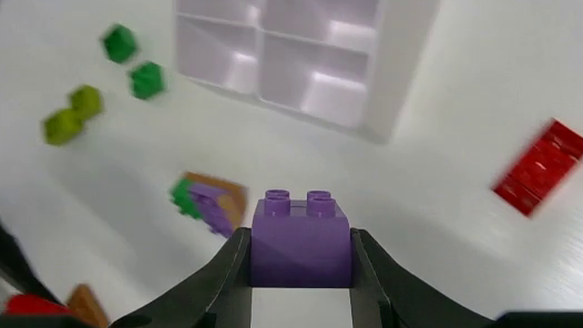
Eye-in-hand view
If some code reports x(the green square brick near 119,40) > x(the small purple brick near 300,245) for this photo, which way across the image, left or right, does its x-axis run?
left
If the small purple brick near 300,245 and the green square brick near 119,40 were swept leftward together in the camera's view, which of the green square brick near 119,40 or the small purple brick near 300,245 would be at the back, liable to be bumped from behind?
the small purple brick
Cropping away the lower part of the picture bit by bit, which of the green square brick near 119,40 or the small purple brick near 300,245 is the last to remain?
the green square brick
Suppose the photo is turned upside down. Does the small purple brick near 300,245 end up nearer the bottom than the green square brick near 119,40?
no
